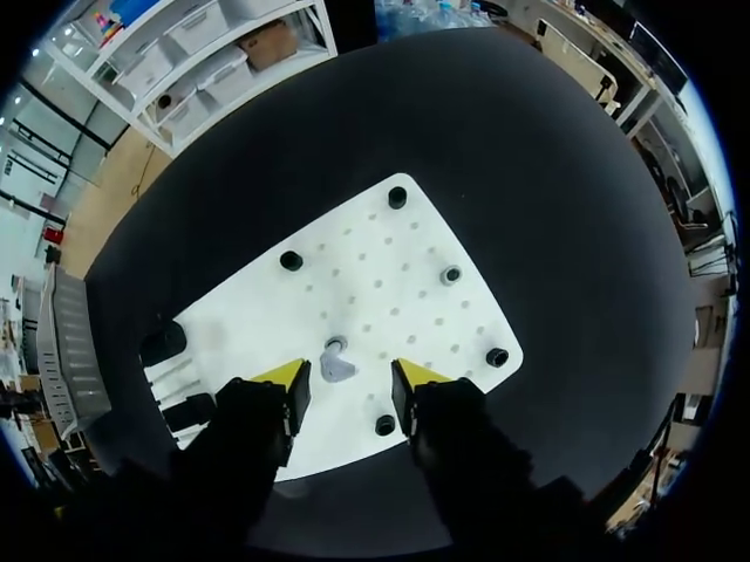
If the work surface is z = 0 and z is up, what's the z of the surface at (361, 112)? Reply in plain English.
Its height is 0 centimeters.

